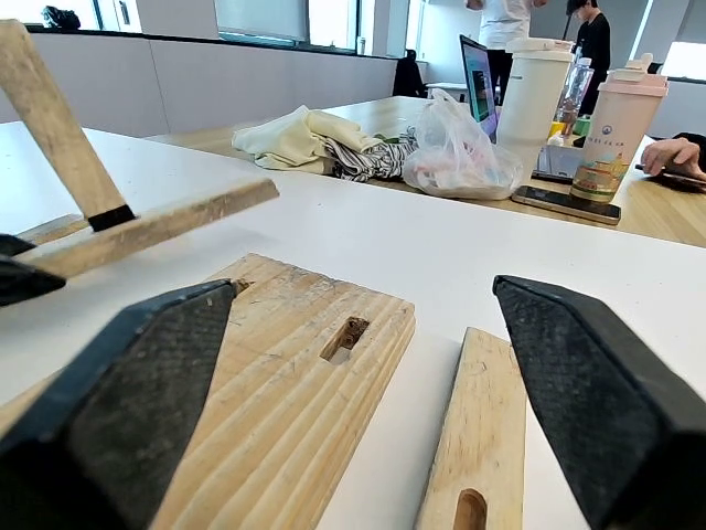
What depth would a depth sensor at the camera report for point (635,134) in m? That's 0.474 m.
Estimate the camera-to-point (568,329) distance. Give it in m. I'd say 0.067 m.
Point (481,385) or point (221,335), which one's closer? I'd say point (221,335).
